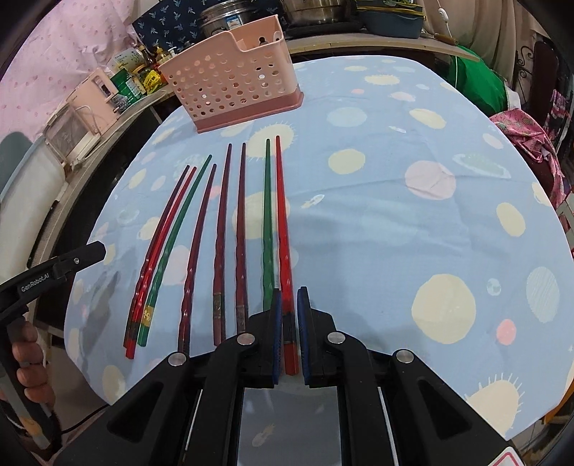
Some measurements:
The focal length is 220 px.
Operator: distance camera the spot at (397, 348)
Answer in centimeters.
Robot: 11
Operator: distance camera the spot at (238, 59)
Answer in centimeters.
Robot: 21
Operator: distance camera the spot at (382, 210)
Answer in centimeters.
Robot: 16
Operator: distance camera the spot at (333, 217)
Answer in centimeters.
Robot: 17
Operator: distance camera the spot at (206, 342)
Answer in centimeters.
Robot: 14
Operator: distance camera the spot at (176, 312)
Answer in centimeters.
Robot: 16
